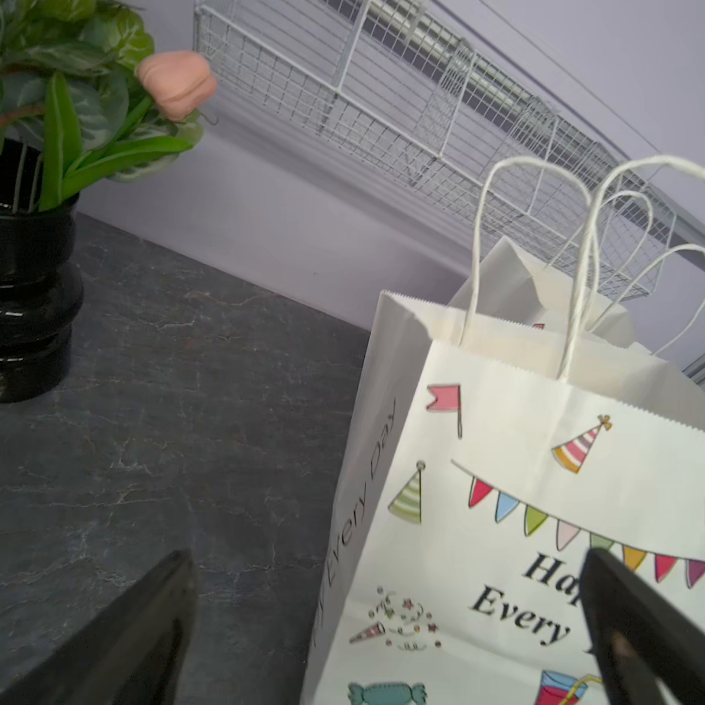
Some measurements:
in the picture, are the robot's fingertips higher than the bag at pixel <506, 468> No.
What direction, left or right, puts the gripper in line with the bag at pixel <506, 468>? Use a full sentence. The side of the gripper that the bag at pixel <506, 468> is on is the right.
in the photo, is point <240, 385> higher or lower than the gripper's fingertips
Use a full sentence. Point <240, 385> is higher in the photo.
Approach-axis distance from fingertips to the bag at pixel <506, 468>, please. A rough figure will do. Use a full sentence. The forward offset of the bag at pixel <506, 468> from the gripper's fingertips along the gripper's axis is 6 centimeters.
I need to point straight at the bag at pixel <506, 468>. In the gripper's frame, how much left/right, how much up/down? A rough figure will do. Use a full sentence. In the gripper frame, pointing the fingers straight at the bag at pixel <506, 468> calls for a shift of 5 centimeters right and 3 centimeters down.
